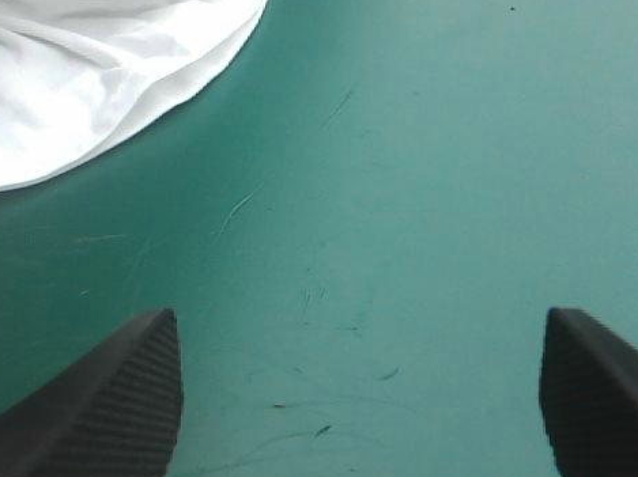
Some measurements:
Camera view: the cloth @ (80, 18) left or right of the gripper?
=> Left
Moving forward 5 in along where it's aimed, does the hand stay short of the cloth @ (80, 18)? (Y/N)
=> Y
